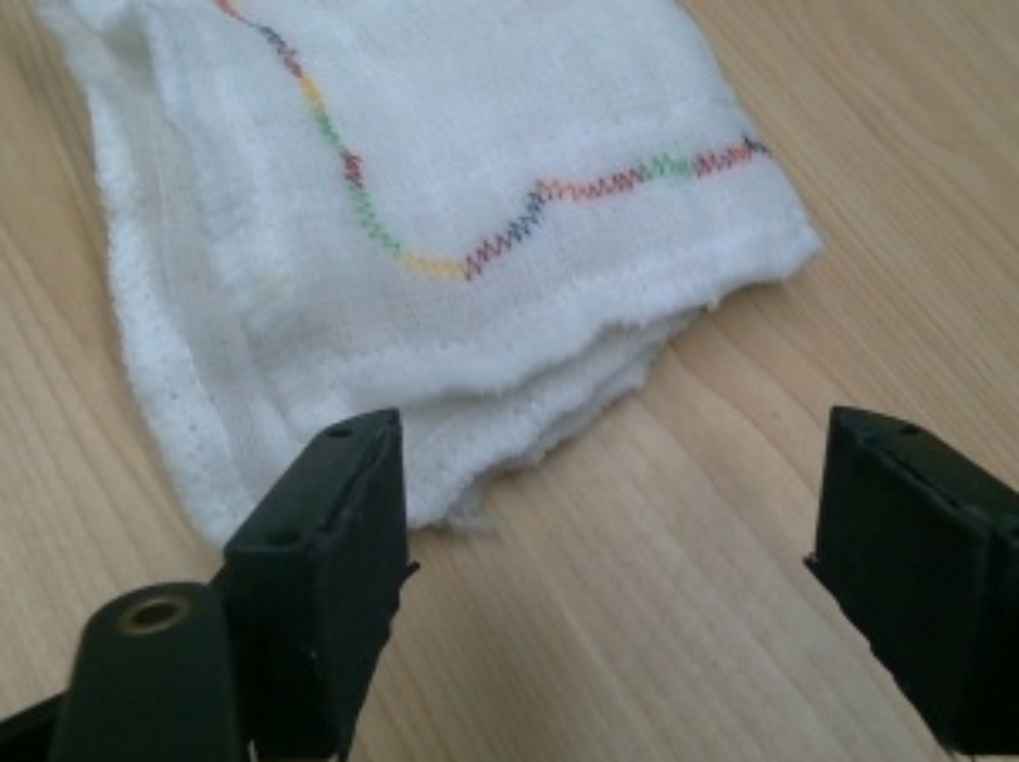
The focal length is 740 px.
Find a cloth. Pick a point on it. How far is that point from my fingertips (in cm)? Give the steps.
Where the fingertips would meet: at (608, 449), depth ~ 11.2 cm
Cloth: at (445, 194), depth ~ 14.0 cm
Ahead = object depth - fingertip depth = 14.0 - 11.2 = 2.8 cm
Right of the fingertips ~ -2.9 cm
Down from the fingertips ~ -4.7 cm
Distance = sqrt(ahead**2 + right**2 + down**2) = sqrt(2.8**2 + (-2.9)**2 + (-4.7)**2) = 6.2 cm
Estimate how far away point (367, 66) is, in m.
0.15
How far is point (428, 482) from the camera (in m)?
0.14
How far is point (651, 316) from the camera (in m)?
0.15
